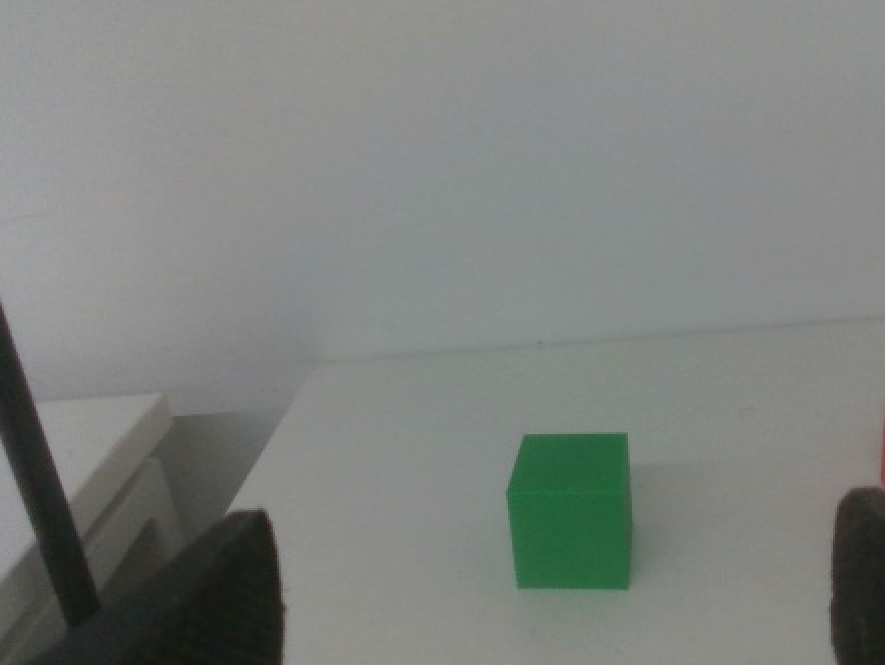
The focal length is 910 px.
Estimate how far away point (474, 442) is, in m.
0.54
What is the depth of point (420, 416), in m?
0.58
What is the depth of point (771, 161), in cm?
61.1
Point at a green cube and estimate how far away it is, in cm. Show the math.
Pixel: (568, 483)
Opposite edges: (568, 434), (568, 587)
Size in pixels = 587 − 434 = 153 px
Real size ≈ 6.8 cm
Depth = focal length × real size / size in pixels = 910 × 6.8 / 153 = 40.4 cm
